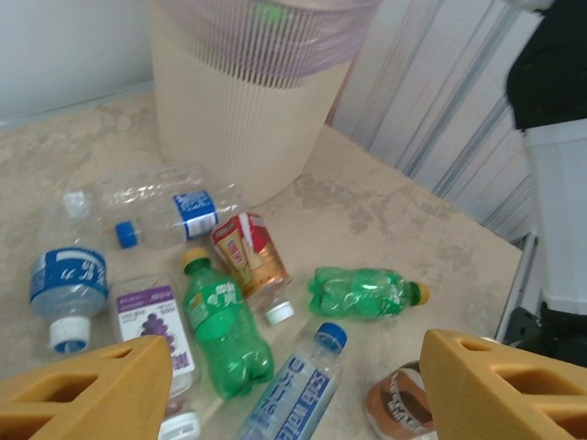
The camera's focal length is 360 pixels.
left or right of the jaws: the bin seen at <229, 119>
left
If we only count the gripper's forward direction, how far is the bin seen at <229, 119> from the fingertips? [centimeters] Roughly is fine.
34 cm
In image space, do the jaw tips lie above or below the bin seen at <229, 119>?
below
